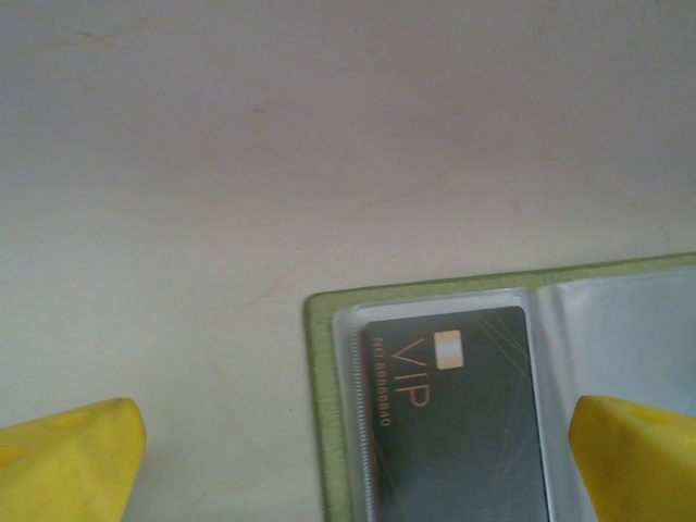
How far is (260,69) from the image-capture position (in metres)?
0.136

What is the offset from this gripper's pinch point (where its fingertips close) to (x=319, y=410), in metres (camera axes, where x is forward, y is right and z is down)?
(0.034, -0.010, 0.010)

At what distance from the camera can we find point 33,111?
0.386ft

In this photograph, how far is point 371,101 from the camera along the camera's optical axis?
145 millimetres

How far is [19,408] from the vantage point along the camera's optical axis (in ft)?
0.358

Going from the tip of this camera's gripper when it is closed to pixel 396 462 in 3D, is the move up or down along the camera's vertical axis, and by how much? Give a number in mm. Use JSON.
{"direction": "down", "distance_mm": 24}

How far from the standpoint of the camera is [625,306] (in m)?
0.156

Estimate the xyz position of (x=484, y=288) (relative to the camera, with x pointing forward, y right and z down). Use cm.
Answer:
(14.0, 4.5, 0.9)

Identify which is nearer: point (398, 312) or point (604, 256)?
point (398, 312)

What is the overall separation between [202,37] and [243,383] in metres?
0.107

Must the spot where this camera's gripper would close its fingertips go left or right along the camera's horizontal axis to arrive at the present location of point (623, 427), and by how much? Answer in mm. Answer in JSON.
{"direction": "right", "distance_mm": 48}

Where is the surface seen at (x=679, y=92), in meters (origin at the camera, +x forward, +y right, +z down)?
(0.183, 0.143, -0.072)

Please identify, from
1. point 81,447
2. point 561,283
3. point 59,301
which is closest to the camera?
point 81,447

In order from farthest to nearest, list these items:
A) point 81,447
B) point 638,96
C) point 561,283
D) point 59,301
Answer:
point 638,96
point 561,283
point 59,301
point 81,447

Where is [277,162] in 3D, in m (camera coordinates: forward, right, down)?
(0.134, -0.022, -0.031)

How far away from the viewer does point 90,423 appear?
7.9 centimetres

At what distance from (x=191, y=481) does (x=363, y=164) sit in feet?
0.353

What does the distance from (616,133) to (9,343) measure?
0.219 metres

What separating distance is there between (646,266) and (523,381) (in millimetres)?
78

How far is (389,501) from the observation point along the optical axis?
0.125 meters

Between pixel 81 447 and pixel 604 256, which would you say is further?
pixel 604 256

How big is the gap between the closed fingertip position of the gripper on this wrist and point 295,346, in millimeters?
41

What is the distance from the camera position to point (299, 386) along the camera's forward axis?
12.8 centimetres

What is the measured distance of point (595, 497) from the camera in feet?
0.280

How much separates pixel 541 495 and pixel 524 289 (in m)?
0.065

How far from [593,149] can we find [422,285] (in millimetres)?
94

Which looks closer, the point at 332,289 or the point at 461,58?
the point at 332,289
